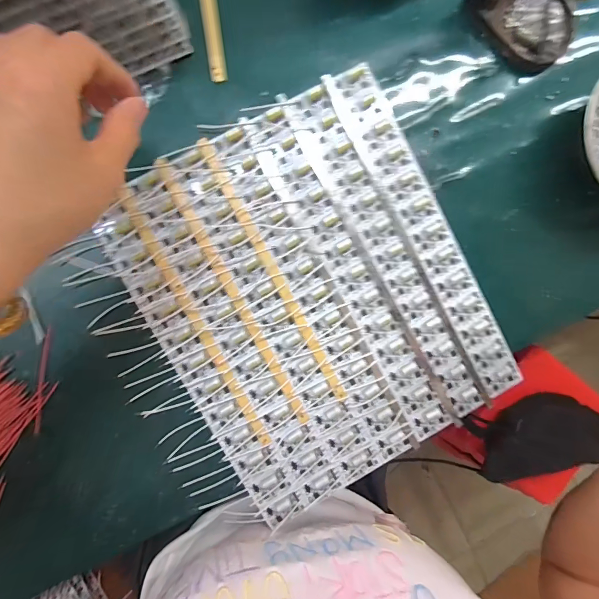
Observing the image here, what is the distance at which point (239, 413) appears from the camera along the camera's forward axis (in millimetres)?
288

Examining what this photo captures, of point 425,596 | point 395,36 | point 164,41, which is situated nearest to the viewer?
point 425,596

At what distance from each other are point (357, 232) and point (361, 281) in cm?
3.9

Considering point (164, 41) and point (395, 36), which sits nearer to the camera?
point (164, 41)

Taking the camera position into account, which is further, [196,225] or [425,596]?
[196,225]

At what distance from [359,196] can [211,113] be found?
0.131 metres

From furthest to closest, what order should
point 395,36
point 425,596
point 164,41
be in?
point 395,36 > point 164,41 > point 425,596

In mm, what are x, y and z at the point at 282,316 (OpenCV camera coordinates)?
(-14, 14, 285)

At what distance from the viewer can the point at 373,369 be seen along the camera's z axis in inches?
11.68

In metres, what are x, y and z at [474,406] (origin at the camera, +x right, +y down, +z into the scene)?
(0.147, 0.090, 0.308)

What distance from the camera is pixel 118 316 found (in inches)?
10.85

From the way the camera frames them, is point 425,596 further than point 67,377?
No

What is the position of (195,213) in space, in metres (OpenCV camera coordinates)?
(-0.079, -0.065, 0.278)

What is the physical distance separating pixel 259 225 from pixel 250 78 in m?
0.113

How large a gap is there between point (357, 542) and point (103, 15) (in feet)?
1.243

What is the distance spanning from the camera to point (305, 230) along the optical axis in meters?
0.288

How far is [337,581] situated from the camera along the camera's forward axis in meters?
0.218

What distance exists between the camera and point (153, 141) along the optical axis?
0.926ft

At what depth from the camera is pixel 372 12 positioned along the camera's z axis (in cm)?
29.5

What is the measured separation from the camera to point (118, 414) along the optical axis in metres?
0.285

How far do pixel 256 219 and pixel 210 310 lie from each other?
79 mm

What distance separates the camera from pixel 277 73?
287mm

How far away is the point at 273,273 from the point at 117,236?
0.394 ft
